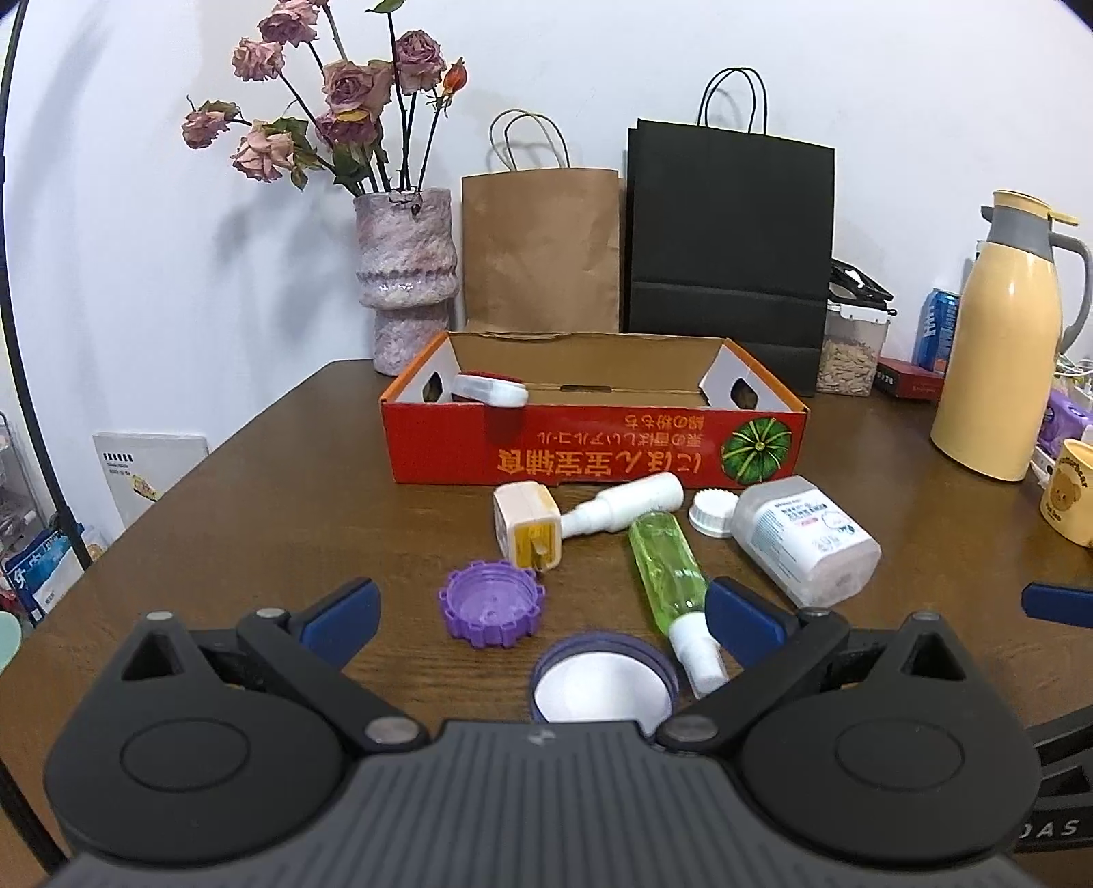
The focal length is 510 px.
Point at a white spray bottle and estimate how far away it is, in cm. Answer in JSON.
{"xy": [626, 507], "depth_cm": 32.7}
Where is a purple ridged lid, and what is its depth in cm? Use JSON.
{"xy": [492, 603], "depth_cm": 25.8}
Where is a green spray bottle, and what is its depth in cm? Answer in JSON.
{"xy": [667, 574], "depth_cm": 25.7}
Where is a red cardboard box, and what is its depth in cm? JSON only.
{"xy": [595, 445], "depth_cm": 36.8}
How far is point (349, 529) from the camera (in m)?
0.338
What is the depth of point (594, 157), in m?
0.588
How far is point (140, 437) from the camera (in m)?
0.839
